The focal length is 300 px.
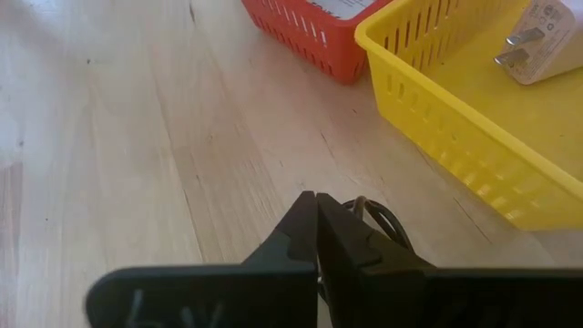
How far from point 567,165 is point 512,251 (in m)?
0.049

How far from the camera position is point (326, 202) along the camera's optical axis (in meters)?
0.098

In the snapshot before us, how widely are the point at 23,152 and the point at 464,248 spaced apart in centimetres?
27.6

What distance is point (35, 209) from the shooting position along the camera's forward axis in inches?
6.96

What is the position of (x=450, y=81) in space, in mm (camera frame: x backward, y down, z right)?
(-168, -47, 92)

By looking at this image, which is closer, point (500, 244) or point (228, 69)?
point (500, 244)

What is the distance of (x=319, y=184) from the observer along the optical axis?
0.522 feet

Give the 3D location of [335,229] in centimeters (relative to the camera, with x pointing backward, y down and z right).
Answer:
(-7.7, 1.7, 1.2)

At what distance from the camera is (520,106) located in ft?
0.504

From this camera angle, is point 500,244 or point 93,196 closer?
point 500,244

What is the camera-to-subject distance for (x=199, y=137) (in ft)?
0.614

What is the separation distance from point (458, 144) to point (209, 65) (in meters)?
0.177

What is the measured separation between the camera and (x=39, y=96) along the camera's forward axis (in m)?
0.232

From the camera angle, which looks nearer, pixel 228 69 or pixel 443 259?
pixel 443 259

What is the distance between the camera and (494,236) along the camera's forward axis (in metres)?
0.133

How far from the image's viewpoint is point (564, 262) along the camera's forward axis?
124mm

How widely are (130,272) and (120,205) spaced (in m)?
0.156
